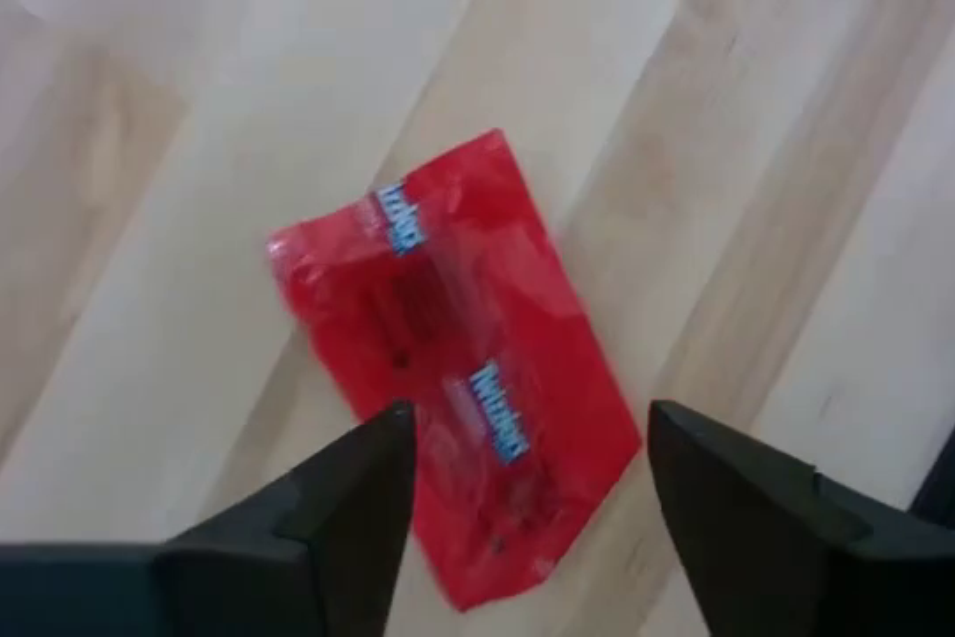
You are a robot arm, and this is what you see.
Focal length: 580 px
In the wrist camera view, aligning the jaws with the red candy packet located at (x=425, y=282) takes a move of 2.4 cm left and 1.8 cm up.
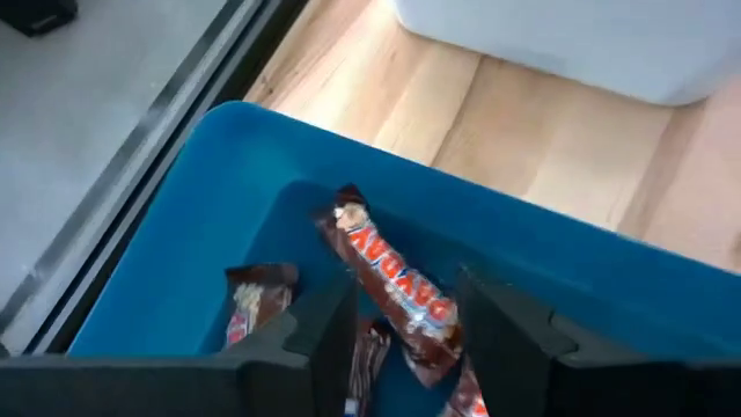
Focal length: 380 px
In the wrist camera view, aligning the jaws with the dark brown-red candy bar located at (x=420, y=312) takes a move of 0.9 cm right and 3.6 cm down.
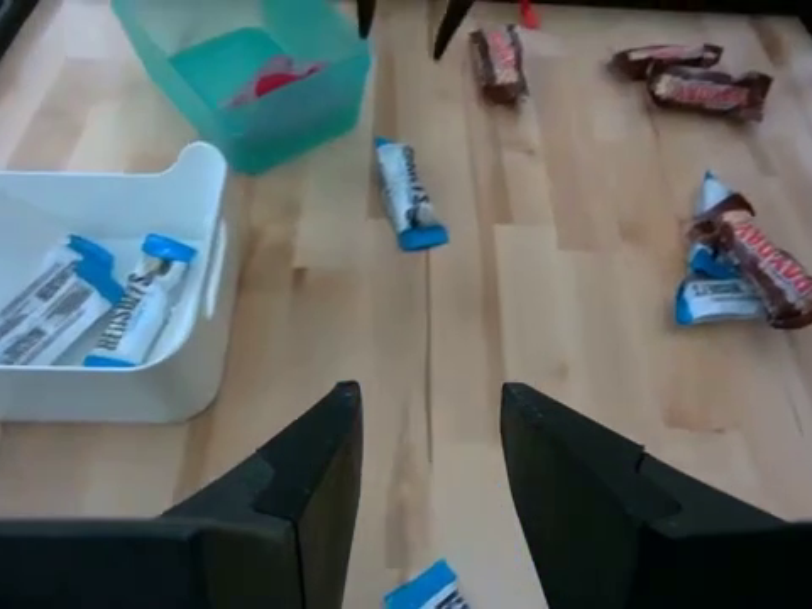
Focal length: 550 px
In the wrist camera view, aligning the jaws with the brown PayDay bar located at (x=696, y=90) takes a move of 23.7 cm right and 7.2 cm up.
